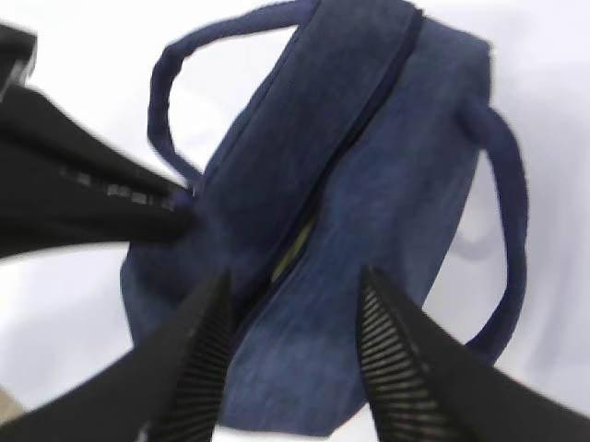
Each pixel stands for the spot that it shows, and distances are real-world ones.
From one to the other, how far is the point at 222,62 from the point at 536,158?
0.958 feet

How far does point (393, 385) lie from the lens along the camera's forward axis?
87mm

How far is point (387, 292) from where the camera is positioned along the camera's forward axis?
101 millimetres

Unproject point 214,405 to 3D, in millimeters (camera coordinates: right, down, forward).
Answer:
(-18, 44, 100)

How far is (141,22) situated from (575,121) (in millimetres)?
423

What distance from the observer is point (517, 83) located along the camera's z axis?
36.8 centimetres

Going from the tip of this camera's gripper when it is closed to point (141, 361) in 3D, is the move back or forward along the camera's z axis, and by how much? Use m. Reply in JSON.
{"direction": "back", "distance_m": 0.045}

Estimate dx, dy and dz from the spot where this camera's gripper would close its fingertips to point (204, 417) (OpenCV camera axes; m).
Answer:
(-0.017, 0.017, -0.031)

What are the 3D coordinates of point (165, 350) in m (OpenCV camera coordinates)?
(-0.023, 0.026, 0.080)

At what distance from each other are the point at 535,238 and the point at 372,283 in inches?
10.17

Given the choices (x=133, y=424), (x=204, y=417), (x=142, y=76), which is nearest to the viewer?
(x=133, y=424)

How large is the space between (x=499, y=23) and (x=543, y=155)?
128mm

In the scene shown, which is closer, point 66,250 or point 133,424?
point 133,424

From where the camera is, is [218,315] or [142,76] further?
[142,76]

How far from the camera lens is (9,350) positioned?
36.9 cm

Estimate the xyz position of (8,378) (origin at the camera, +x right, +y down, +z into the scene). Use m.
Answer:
(-0.229, 0.138, 0.361)

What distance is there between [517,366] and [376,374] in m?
0.215

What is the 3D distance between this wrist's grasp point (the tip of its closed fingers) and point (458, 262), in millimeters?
262

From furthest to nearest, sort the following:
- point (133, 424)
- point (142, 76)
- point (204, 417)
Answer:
point (142, 76) → point (204, 417) → point (133, 424)

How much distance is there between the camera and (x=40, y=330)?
1.222 ft

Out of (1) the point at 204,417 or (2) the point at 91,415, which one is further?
(1) the point at 204,417

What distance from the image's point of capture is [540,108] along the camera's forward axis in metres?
0.356

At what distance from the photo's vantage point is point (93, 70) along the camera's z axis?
46.8 cm

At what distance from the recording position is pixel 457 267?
13.73 inches

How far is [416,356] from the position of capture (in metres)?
0.078

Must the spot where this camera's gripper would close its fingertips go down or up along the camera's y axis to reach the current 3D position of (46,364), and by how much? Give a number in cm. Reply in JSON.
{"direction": "down", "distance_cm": 10.1}

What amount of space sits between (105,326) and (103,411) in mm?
339
